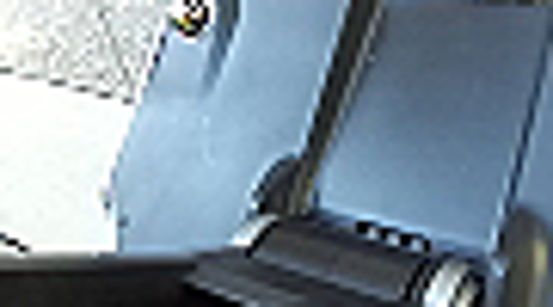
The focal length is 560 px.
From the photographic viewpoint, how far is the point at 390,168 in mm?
495

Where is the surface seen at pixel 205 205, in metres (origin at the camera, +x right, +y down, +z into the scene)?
(-0.068, 0.052, 0.568)

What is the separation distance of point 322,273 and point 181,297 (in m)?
0.108

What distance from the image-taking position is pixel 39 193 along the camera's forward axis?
111.3cm

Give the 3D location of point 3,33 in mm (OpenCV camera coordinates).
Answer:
(-577, -257, 1285)

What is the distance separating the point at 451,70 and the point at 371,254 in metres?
0.198

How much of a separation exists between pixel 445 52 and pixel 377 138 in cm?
10.1

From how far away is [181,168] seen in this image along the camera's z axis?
0.595 m

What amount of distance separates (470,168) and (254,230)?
0.185 m

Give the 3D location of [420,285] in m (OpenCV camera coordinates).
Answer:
(0.096, 0.088, 0.359)

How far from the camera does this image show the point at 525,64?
1.461 feet

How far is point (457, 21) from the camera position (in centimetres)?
49.7

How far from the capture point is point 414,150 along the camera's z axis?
19.17 inches

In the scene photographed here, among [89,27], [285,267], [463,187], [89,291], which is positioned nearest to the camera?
[89,291]

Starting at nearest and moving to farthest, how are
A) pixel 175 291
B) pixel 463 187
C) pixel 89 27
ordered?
pixel 175 291 < pixel 463 187 < pixel 89 27

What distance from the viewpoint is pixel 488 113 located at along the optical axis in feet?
1.491

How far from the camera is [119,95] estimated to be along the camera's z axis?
106.9 centimetres

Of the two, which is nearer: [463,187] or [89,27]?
[463,187]

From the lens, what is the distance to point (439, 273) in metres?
0.364

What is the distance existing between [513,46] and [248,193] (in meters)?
0.277

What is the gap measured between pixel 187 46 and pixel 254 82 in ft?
0.346

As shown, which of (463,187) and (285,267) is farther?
(463,187)

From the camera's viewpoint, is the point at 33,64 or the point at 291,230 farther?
the point at 33,64
